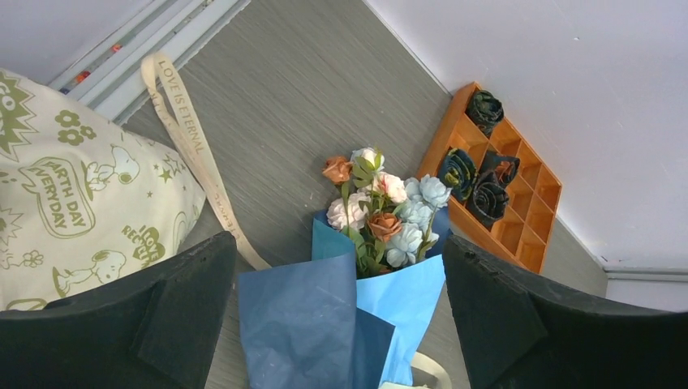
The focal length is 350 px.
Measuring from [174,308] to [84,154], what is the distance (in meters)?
0.259

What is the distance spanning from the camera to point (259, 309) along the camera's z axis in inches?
14.24

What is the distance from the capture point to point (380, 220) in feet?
1.619

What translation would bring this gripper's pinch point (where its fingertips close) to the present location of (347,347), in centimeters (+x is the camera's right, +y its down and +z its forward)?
(0.7, 14.1, 21.9)

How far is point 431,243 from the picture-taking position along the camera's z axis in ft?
1.821

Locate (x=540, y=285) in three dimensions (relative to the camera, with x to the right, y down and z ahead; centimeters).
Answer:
(4.9, 2.2, 8.6)

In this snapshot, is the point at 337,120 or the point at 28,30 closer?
the point at 28,30

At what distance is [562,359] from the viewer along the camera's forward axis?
6.7cm

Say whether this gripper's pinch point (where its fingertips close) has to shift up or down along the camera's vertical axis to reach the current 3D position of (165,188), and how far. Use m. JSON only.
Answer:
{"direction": "up", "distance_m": 0.026}

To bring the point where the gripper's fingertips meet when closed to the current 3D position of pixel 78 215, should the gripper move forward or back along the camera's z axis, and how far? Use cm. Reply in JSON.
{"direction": "forward", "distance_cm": 13.8}

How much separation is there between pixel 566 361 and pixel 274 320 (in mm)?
333

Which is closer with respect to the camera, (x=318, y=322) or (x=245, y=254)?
(x=318, y=322)

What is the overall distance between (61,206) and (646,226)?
1063 millimetres

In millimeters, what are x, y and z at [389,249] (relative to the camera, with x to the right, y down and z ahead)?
(69, 78, 521)

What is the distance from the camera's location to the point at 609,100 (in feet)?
1.992

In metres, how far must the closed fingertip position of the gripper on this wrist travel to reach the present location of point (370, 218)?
0.355

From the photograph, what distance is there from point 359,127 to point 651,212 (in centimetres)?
68.4

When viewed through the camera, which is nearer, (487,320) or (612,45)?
(487,320)

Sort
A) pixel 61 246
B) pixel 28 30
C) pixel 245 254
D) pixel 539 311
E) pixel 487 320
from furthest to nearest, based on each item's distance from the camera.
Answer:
pixel 245 254
pixel 28 30
pixel 61 246
pixel 487 320
pixel 539 311

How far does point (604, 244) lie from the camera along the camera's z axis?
911 mm

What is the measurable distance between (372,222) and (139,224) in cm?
28.9

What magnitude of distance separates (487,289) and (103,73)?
488mm

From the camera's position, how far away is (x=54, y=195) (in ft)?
0.929

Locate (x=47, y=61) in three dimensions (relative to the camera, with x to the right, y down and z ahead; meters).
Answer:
(-0.314, -0.143, 0.368)

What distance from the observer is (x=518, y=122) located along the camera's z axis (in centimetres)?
73.2

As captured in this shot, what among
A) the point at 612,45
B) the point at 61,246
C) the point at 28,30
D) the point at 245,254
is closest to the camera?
the point at 61,246

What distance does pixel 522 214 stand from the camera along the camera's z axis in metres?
0.740
